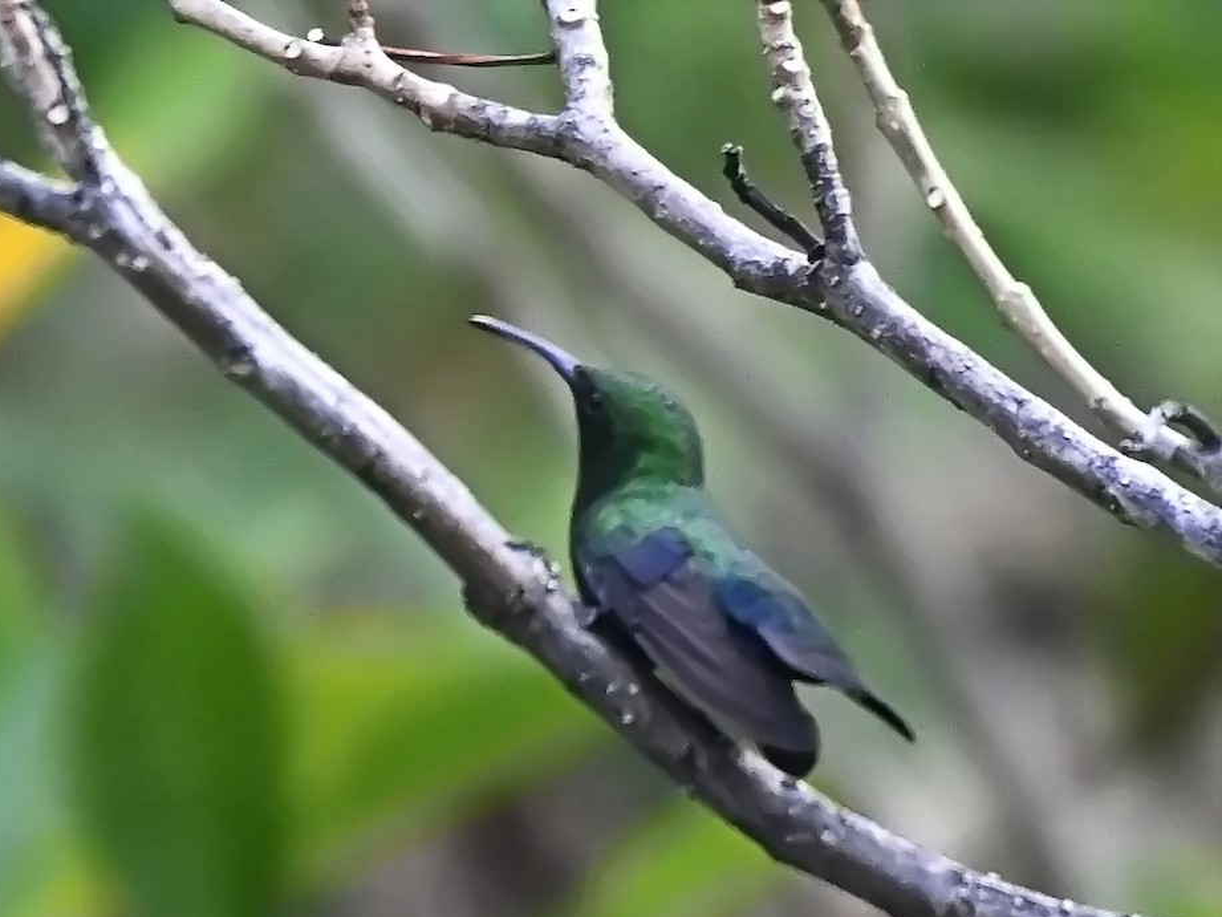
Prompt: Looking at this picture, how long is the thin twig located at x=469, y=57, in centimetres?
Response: 2.8 cm

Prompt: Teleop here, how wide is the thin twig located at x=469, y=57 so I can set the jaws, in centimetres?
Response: 0.2 cm

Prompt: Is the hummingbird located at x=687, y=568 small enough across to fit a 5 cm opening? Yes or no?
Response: Yes

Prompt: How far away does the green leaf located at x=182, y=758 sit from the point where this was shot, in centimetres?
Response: 79.1 cm

